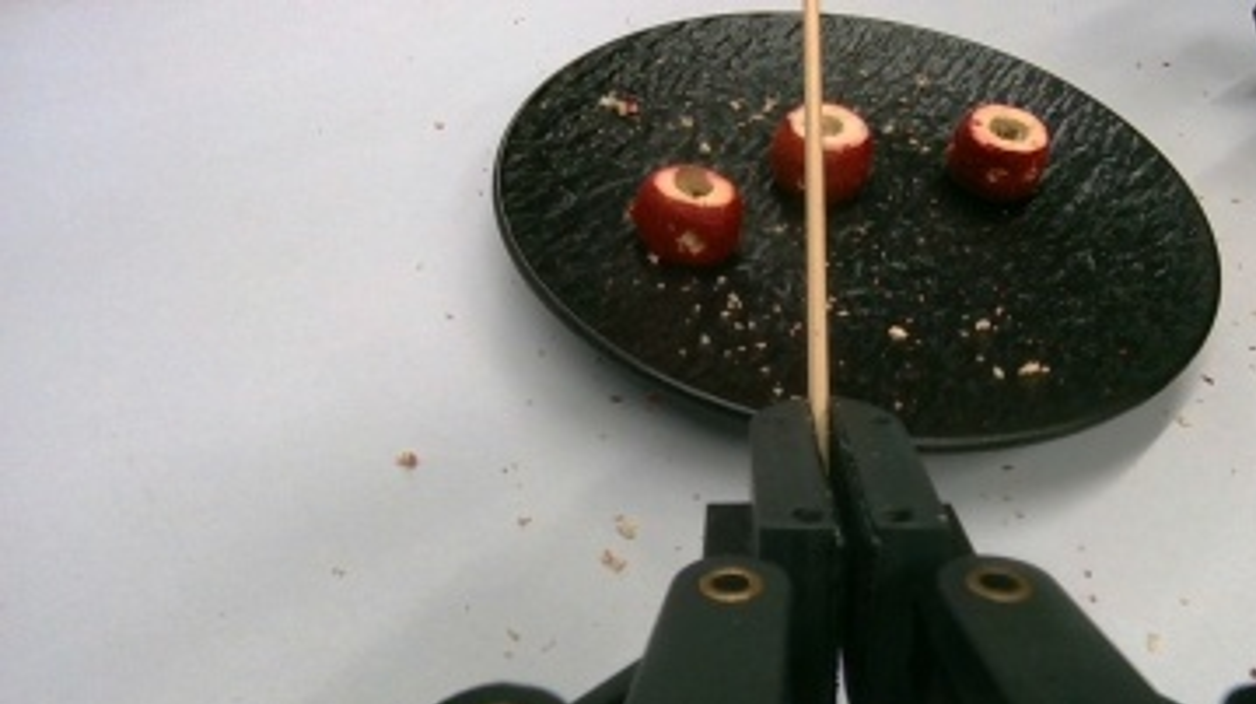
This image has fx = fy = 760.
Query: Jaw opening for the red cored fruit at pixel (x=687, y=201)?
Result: I'd say 1.1 inches.
